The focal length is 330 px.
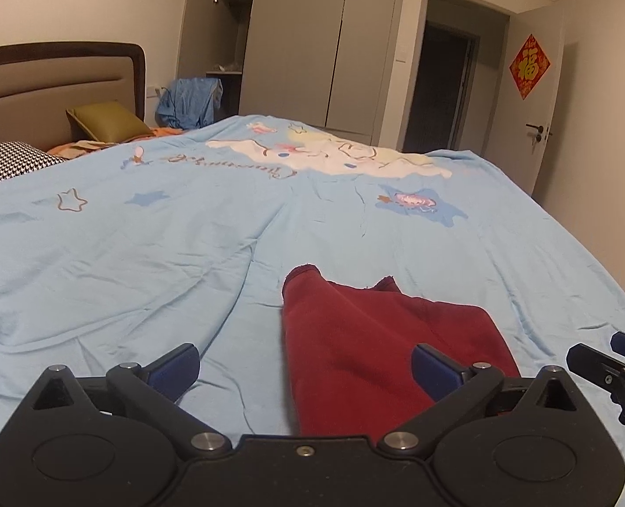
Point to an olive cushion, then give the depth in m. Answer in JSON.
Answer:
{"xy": [108, 120], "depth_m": 1.313}

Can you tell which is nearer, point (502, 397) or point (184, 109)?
point (502, 397)

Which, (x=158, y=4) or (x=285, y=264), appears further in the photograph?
(x=158, y=4)

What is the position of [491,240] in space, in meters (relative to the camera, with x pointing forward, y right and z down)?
(0.662, 0.400, -0.033)

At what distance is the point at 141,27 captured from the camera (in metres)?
1.69

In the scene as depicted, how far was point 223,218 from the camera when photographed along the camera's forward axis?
0.57 m

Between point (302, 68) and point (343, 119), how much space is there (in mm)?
566

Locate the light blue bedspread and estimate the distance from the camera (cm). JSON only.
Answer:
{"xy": [125, 250], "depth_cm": 42.9}

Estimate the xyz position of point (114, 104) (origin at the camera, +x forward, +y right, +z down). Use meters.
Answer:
(1.418, -1.064, -0.822)

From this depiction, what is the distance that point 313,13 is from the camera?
7.279ft

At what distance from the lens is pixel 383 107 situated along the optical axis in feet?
8.21

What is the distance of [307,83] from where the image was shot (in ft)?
8.20

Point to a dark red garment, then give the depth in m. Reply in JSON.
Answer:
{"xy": [371, 338], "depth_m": 0.287}

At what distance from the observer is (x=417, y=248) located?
1.899ft

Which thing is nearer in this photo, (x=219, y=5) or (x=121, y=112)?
(x=121, y=112)

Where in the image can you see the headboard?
(38, 82)

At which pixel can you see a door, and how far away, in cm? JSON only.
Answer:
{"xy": [543, 109], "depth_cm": 164.3}

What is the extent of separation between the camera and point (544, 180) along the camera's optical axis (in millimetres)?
2062

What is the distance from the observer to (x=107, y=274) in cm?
37.1

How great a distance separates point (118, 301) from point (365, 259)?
0.36 meters

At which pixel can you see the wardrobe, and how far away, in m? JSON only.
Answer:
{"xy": [314, 47], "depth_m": 2.354}

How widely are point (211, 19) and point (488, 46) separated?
9.999 ft

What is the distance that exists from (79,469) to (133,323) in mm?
297
